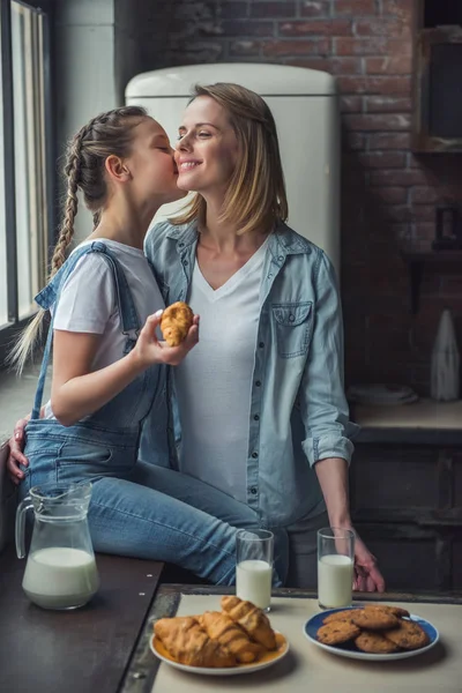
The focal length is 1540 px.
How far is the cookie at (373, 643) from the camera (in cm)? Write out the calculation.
Endpoints: (354, 641), (396, 645)
Real size ≈ 6.2 cm
Size in the image = √((396 - 354)² + (645 - 641)²) = 42 px
Depth = focal length × real size / size in the image = 1540 × 6.2 / 42 = 227.3 cm
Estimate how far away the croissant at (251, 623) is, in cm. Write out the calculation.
Endpoints: (224, 596), (276, 645)
Real size ≈ 10.4 cm
Size in the image = √((276 - 224)² + (645 - 596)²) = 71 px
Depth = focal length × real size / size in the image = 1540 × 10.4 / 71 = 225.6 cm
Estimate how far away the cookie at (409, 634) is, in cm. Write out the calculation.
Endpoints: (400, 620), (420, 647)
Real size ≈ 5.0 cm
Size in the image = √((420 - 400)² + (647 - 620)²) = 34 px
Depth = focal length × real size / size in the image = 1540 × 5.0 / 34 = 226.5 cm
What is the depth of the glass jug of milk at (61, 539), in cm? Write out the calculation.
Endpoints: (51, 487), (60, 610)
Real size ≈ 19.8 cm
Size in the image = √((60 - 51)² + (610 - 487)²) = 123 px
Depth = focal length × real size / size in the image = 1540 × 19.8 / 123 = 247.9 cm
